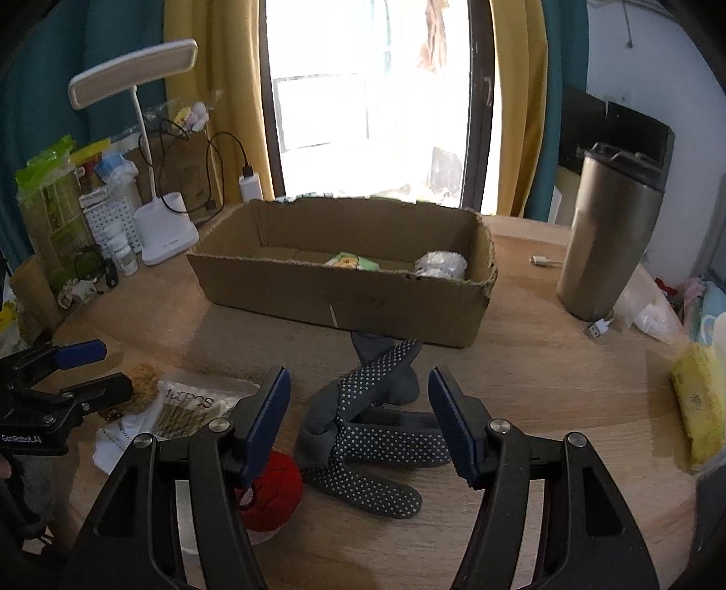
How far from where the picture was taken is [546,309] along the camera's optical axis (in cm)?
23.5

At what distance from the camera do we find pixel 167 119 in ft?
1.093

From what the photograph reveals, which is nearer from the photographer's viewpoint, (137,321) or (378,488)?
(378,488)

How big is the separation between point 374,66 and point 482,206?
936 millimetres

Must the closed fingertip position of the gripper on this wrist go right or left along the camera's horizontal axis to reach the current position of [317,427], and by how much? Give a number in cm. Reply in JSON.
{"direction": "left", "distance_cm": 2.5}

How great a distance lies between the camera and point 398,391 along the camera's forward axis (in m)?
0.169

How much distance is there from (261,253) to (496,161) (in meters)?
0.784

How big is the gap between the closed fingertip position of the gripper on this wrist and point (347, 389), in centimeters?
3.8

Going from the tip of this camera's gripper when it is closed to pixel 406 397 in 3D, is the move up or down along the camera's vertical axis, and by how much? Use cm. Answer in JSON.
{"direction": "down", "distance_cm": 2.8}

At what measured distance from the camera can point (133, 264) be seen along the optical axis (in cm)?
32.4

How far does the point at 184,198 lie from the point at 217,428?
1.633ft

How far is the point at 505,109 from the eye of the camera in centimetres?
60.3

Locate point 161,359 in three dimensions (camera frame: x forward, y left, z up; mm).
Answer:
(213, 188, -60)

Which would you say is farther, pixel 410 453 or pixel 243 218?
pixel 243 218

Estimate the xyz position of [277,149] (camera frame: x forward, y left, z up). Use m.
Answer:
(0.676, 0.224, 0.406)

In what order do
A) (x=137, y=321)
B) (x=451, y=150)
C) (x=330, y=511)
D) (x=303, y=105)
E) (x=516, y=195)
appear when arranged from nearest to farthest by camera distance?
(x=330, y=511) → (x=137, y=321) → (x=516, y=195) → (x=451, y=150) → (x=303, y=105)

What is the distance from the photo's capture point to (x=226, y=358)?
21.6 centimetres

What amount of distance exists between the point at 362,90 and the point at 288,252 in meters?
1.389

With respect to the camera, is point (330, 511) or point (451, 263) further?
point (451, 263)

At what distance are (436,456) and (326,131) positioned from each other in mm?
1683

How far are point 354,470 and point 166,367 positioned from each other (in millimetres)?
190

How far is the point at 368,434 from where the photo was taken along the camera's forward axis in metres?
0.146

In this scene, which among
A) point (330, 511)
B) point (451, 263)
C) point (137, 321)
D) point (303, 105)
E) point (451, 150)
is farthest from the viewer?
point (303, 105)

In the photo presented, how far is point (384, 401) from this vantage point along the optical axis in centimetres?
16.2

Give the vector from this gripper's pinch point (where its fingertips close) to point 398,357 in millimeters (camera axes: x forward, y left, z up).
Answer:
(46, -24, -2)

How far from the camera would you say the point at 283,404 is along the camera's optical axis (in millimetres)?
103

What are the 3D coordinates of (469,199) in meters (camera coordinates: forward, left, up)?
(1.150, -0.506, 0.446)
